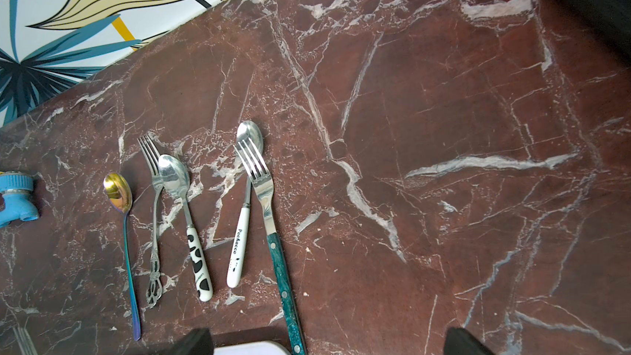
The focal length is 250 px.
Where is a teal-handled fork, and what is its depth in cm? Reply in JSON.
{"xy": [251, 158], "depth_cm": 28.7}
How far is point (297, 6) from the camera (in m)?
0.327
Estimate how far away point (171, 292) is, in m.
0.297
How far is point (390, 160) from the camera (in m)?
0.247
